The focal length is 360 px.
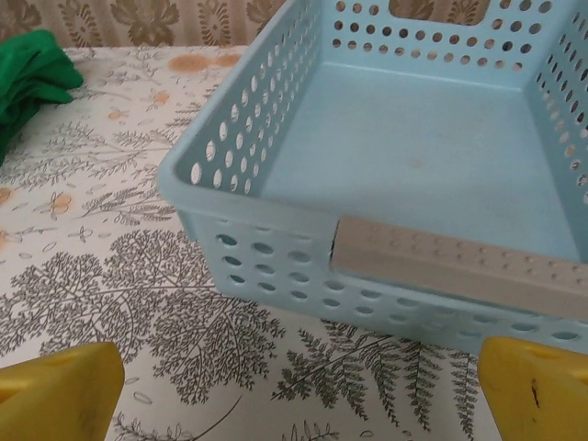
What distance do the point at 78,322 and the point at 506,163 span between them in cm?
28.6

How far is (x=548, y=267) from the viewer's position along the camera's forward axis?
99 millimetres

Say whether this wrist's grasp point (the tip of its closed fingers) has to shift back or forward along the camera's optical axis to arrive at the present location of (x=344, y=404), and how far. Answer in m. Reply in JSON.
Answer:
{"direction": "forward", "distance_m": 0.058}

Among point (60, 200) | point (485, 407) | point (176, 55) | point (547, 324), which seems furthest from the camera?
point (176, 55)

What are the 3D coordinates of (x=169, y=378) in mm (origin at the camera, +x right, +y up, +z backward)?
(-56, -70, -157)

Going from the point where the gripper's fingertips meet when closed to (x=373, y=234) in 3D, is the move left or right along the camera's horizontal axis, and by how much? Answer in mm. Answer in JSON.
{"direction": "right", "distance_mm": 21}

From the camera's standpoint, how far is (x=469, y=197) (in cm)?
23.3

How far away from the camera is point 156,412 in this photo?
14.8 cm

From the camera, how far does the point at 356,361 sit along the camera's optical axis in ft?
0.54

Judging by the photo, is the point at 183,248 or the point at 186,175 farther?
the point at 183,248

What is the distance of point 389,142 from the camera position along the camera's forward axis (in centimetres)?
27.0

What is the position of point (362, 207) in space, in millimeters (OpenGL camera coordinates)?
(41, 8, -226)

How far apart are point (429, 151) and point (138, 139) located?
21.9cm

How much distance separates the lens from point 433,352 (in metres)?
0.17

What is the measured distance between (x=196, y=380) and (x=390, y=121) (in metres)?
0.23

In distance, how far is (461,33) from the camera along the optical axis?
0.30 metres

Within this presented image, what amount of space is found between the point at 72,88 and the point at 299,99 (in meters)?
0.20

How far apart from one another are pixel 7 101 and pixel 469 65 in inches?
14.34

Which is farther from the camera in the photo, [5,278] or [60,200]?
[60,200]

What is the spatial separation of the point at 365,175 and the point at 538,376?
0.603ft

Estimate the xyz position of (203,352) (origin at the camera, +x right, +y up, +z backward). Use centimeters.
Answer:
(-4.3, -6.1, -16.5)

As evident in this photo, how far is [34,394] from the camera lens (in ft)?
0.22

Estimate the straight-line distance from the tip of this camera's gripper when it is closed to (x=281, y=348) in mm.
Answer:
78

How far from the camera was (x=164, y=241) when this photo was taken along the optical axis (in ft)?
0.68

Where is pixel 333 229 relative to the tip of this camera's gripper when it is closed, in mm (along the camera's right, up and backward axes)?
(10, 33, -15)

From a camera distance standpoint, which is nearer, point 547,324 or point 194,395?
point 547,324

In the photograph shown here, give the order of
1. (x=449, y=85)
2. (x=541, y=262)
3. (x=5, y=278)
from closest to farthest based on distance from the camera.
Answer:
(x=541, y=262) → (x=5, y=278) → (x=449, y=85)
